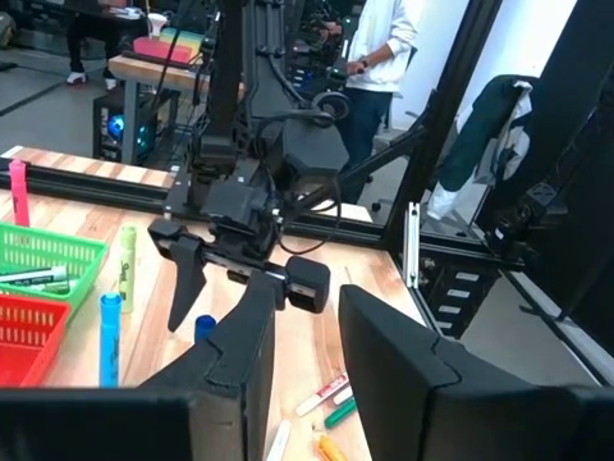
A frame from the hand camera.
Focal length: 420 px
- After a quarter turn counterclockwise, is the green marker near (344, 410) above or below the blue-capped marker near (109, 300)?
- Above
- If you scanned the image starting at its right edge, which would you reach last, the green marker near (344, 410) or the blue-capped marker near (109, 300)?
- The blue-capped marker
